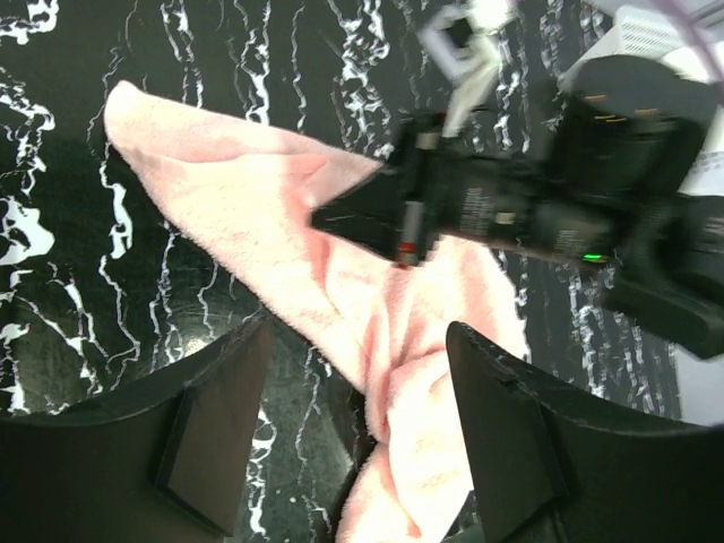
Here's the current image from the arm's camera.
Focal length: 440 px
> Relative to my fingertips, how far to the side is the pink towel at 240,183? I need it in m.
left 0.095
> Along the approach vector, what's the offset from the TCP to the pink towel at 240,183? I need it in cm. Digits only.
19.2
